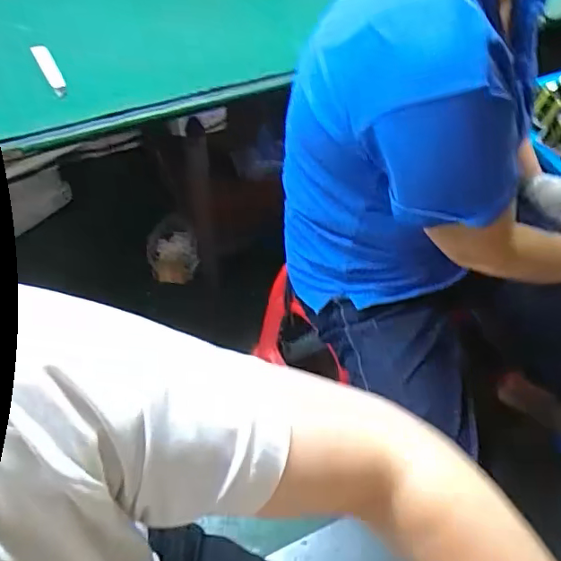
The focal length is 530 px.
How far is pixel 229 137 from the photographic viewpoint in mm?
1414

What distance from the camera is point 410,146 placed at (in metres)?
0.550

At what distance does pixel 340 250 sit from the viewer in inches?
29.59

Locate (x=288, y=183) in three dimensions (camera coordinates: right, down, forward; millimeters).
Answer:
(11, -144, 779)

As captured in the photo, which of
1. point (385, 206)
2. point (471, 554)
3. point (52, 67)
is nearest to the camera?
point (471, 554)

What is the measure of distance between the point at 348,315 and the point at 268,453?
51.6 centimetres

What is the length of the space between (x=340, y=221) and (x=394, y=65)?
256 millimetres

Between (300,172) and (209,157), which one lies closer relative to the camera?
(300,172)

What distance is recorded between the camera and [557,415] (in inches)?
43.17

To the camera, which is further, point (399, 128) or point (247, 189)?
point (247, 189)

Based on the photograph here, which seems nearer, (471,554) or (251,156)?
(471,554)

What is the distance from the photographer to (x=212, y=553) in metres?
0.595

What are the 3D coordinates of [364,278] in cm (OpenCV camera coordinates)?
(12.2, -0.3, 76.5)

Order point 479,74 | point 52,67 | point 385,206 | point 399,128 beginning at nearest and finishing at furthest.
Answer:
point 479,74, point 399,128, point 385,206, point 52,67

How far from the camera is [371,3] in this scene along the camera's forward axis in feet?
1.751

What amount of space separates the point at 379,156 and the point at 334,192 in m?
0.120

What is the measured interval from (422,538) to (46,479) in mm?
223

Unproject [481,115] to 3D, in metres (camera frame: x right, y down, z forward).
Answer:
(0.191, -0.157, 0.500)

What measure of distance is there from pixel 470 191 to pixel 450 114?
10.7 cm

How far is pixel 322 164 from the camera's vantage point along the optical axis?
2.217 ft

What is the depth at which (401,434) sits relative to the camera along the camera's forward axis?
0.337 metres

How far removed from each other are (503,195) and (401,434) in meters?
0.344

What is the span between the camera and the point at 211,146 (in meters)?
1.456
